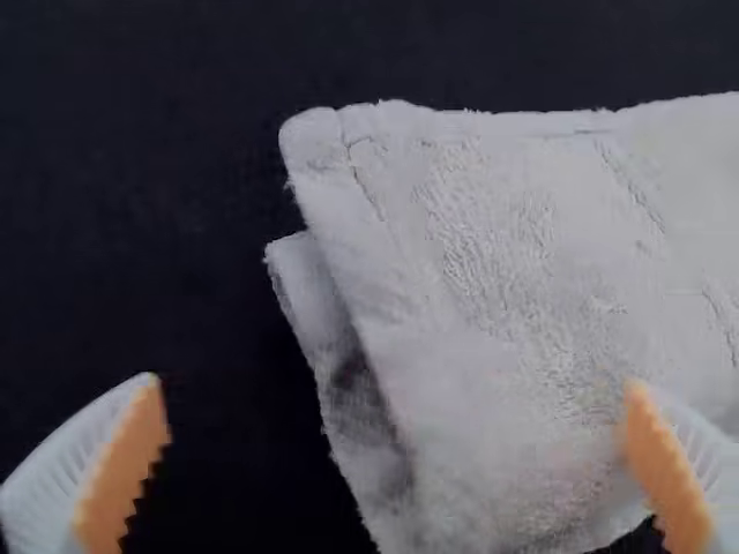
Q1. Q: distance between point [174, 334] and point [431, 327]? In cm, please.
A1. 5.8

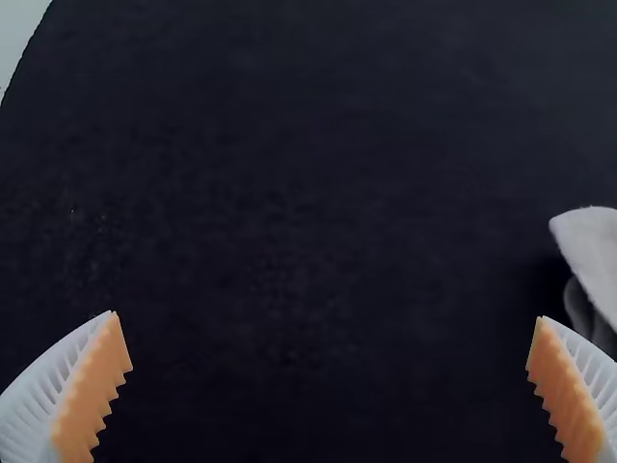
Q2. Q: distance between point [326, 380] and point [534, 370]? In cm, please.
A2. 8.2

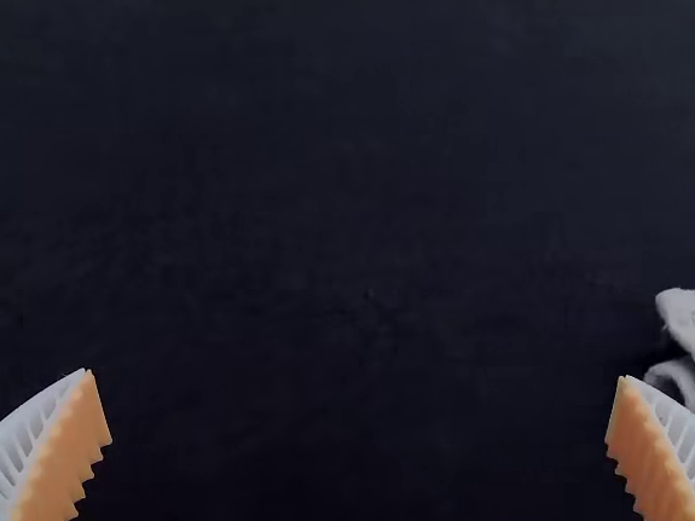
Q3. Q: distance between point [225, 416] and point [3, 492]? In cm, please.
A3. 9.8

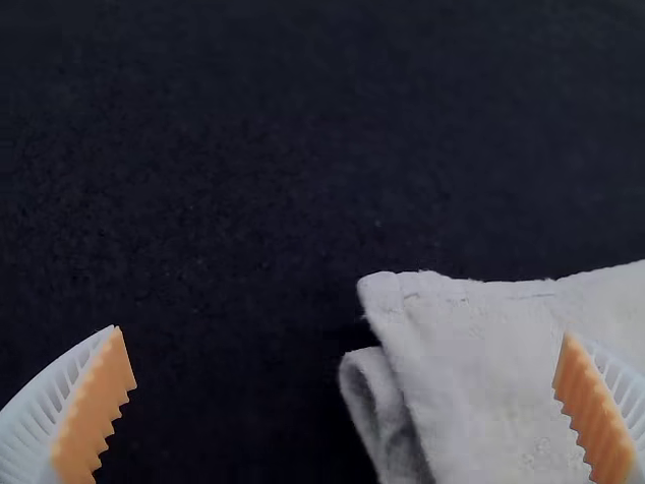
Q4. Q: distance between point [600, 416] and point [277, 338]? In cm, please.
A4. 11.7

